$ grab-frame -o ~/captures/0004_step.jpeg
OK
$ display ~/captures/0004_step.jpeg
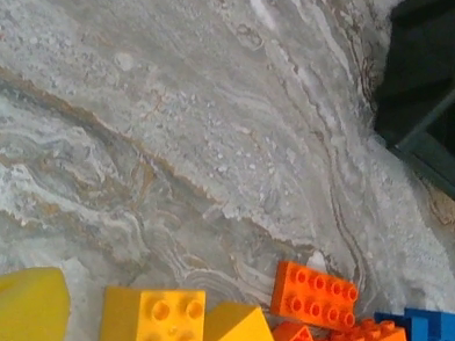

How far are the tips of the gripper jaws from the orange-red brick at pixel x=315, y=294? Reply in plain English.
Around 206 mm to the orange-red brick at pixel x=315, y=294.
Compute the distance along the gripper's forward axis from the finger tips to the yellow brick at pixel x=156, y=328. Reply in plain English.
Roughly 62 mm.
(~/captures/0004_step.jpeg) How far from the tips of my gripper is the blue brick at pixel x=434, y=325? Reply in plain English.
It measures 289 mm.
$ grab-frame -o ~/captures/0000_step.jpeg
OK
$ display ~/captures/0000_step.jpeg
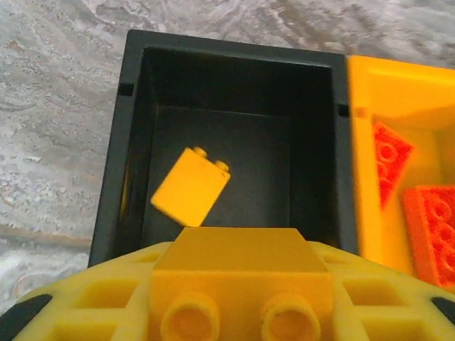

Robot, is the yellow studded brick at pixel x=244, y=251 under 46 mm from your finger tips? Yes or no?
yes
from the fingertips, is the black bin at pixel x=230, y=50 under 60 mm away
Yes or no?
no
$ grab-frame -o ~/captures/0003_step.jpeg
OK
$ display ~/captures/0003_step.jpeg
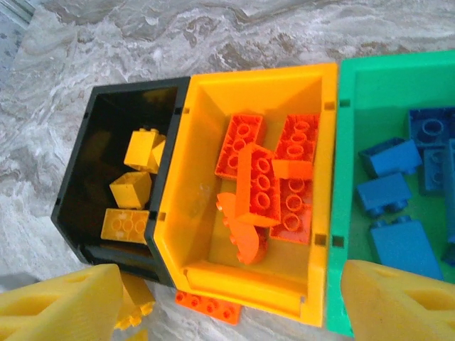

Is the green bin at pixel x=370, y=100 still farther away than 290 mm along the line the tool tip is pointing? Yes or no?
no
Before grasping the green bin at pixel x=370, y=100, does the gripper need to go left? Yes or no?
no
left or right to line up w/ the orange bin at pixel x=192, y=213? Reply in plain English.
Left.
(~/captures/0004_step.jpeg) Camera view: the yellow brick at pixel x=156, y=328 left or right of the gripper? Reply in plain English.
Left.
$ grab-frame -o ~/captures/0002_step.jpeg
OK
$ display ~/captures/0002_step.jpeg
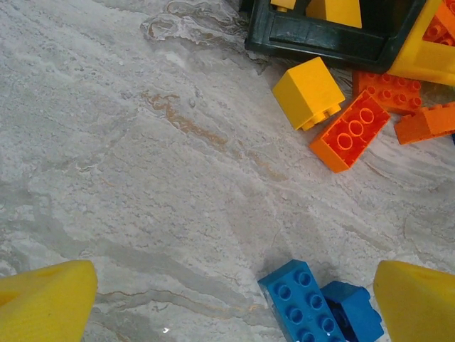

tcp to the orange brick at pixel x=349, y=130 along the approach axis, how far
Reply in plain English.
I'd say 138 mm.
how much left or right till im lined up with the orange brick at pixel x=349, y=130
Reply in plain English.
88 mm to the right, approximately.
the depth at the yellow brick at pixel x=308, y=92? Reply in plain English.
That's 200 mm.
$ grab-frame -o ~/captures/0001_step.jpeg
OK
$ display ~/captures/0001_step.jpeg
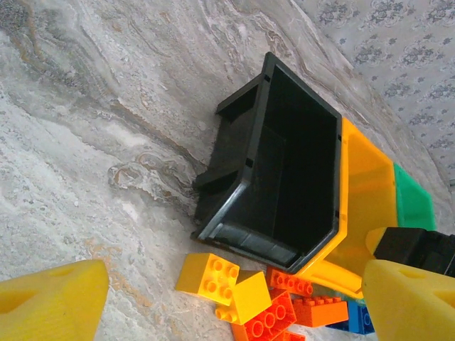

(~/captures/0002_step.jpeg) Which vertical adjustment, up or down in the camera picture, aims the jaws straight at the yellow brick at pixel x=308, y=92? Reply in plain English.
It has to go up to point at the yellow brick at pixel x=308, y=92.
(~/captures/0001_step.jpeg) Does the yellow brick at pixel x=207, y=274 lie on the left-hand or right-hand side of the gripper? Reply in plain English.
For the yellow brick at pixel x=207, y=274, it's left.
